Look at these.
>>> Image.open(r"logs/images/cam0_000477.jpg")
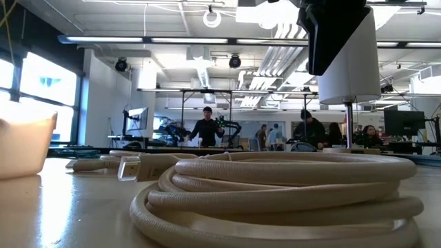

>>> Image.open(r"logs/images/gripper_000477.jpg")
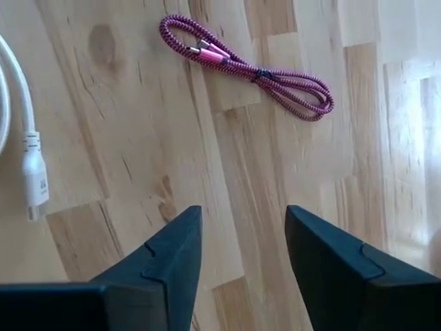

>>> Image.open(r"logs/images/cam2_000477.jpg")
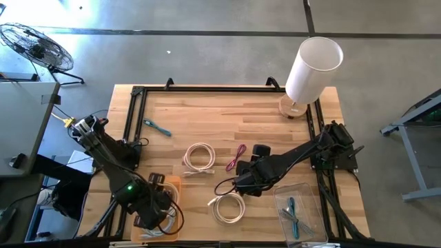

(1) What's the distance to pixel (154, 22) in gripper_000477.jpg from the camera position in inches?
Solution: about 8.2 inches
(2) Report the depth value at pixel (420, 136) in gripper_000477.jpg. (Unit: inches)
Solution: about 12.2 inches
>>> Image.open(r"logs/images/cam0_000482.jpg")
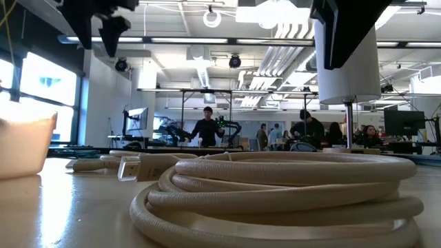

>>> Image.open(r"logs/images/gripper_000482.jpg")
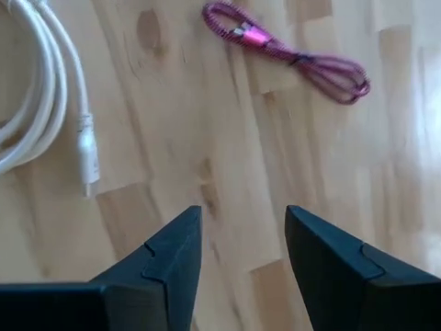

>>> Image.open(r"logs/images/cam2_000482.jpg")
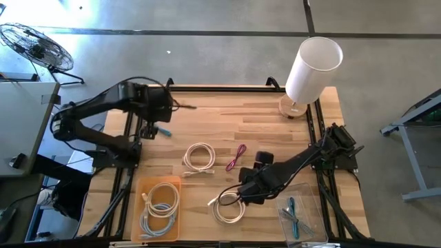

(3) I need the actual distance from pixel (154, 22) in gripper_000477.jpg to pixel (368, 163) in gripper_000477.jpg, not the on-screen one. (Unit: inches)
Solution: about 9.2 inches
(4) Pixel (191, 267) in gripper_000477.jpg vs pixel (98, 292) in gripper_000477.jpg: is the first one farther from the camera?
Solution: yes
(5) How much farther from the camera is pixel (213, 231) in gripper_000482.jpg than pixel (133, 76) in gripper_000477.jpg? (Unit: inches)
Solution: 1.3 inches
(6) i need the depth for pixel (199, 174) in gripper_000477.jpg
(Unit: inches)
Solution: about 9.3 inches
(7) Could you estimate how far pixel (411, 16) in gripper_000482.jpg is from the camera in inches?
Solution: about 10.7 inches
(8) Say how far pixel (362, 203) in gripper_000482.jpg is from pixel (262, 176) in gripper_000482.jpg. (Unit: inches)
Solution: about 4.4 inches
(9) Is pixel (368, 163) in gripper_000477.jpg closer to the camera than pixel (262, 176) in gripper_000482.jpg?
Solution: no
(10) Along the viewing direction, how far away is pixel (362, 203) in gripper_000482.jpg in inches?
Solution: about 11.2 inches
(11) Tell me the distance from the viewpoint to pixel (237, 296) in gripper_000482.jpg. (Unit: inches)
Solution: about 10.2 inches
